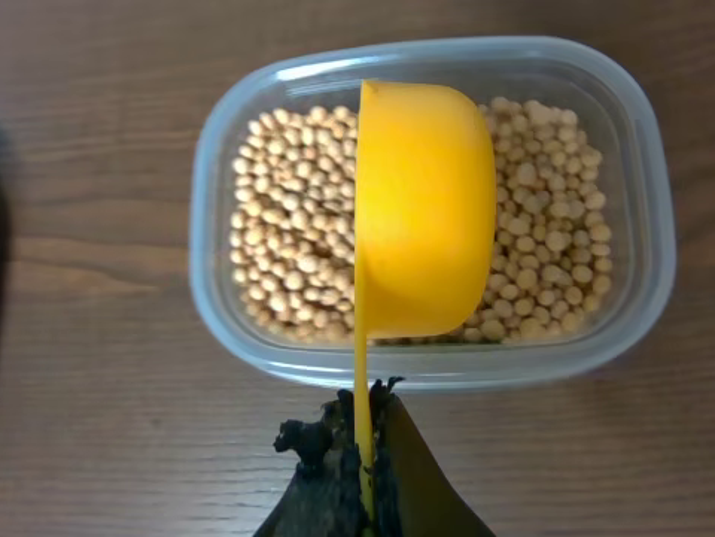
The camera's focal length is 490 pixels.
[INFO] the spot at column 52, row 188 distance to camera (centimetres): 27
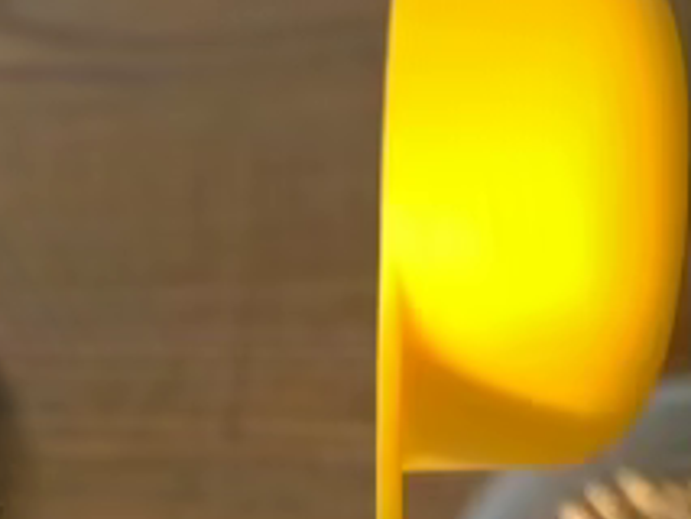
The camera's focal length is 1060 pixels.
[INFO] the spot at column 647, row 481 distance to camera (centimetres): 17
